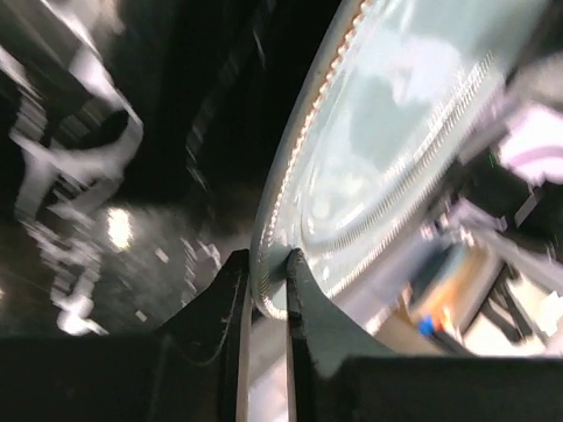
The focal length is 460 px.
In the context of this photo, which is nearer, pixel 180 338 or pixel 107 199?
pixel 180 338

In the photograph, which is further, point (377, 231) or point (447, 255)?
point (447, 255)

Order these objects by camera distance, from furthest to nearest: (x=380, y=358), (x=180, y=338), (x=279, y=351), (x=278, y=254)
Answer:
1. (x=279, y=351)
2. (x=278, y=254)
3. (x=180, y=338)
4. (x=380, y=358)

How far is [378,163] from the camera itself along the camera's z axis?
0.212 meters

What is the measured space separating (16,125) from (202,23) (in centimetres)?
4.4

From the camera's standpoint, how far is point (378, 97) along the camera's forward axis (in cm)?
16.7

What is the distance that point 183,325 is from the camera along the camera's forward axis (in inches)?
3.22

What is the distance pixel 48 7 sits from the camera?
0.072 meters

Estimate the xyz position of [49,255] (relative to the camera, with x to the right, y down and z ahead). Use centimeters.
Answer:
(-5.6, 1.1, 10.9)

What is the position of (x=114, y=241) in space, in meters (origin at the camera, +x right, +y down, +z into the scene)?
(-0.046, 0.009, 0.125)

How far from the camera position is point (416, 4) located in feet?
0.476

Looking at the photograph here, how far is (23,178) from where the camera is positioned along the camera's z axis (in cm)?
8.9

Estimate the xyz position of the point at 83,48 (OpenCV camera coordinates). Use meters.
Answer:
(-0.036, -0.030, 0.081)

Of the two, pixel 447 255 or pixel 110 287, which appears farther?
pixel 447 255

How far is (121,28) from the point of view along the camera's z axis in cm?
8.4

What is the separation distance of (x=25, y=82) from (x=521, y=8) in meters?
0.233

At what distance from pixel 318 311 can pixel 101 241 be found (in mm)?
64

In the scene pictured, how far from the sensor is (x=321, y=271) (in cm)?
21.2

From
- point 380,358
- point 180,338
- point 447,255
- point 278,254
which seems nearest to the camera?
point 380,358

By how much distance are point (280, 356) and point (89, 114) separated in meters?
0.337

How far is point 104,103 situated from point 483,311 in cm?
99.2

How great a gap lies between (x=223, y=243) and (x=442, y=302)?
0.851 meters

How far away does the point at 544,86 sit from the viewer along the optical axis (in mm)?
226
